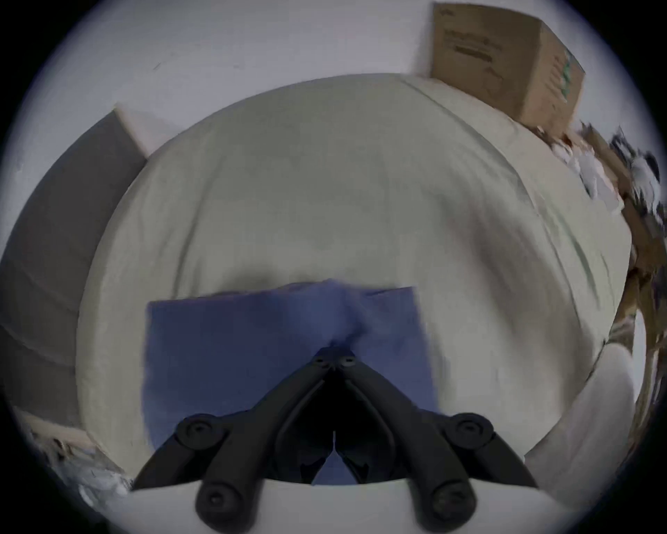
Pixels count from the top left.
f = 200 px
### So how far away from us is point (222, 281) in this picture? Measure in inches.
7.0 in

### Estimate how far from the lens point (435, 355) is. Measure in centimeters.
12.5 cm

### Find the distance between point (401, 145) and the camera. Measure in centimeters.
24.8 cm

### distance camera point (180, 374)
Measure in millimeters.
130 mm

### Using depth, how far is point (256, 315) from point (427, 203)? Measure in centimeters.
20.0 cm

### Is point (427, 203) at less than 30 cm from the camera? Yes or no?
yes

